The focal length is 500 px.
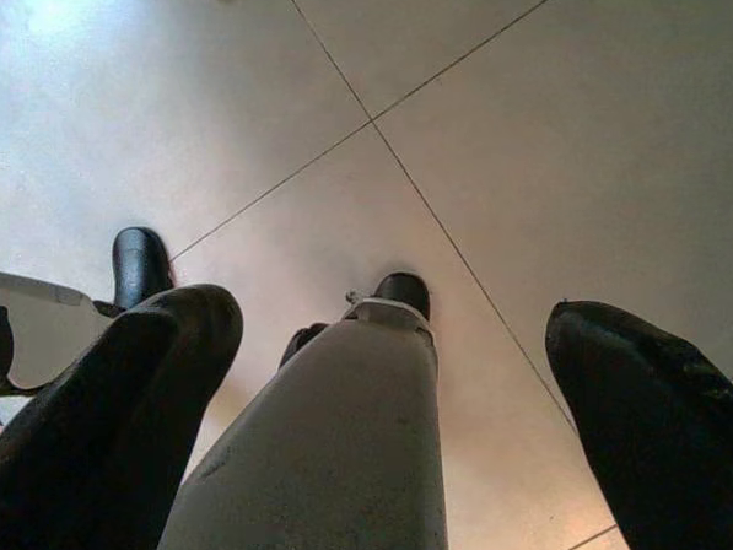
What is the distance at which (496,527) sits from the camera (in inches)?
24.79

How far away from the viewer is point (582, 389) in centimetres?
8.9

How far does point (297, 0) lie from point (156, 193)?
11.28 inches

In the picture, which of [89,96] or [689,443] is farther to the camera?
[89,96]

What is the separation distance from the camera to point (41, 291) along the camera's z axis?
34.8 cm

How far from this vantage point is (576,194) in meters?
0.565

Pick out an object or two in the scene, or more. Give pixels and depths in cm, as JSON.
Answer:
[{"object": "tiled floor", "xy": [486, 133], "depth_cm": 56.7}]

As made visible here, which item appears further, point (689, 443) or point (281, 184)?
point (281, 184)

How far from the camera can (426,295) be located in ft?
1.928

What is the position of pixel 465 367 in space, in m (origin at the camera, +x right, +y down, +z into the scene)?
(0.121, 0.112, 0.607)

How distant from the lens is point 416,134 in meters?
0.575

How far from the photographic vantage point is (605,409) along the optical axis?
8.1 cm

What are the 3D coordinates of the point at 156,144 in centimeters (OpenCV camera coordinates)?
(-25.8, -16.1, 60.5)

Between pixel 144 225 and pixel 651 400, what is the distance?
0.641 metres

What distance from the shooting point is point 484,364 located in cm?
60.3

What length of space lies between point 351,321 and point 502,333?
33.6 cm

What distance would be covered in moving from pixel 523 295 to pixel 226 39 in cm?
46.4
